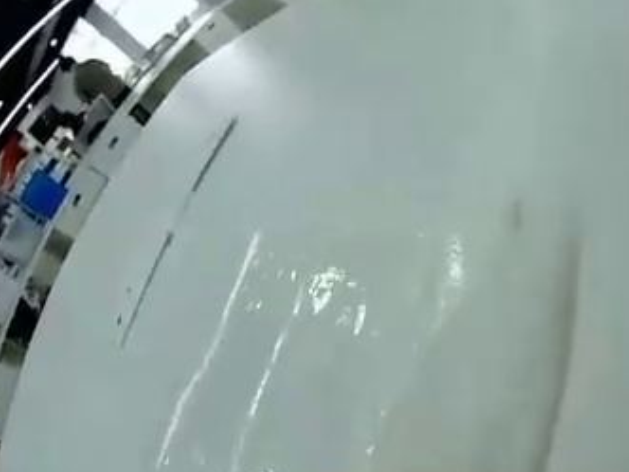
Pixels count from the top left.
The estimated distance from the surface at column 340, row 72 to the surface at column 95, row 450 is 41 centimeters.
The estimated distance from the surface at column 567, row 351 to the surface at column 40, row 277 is 423 centimeters.
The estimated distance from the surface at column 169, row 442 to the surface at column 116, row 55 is 638 centimeters.
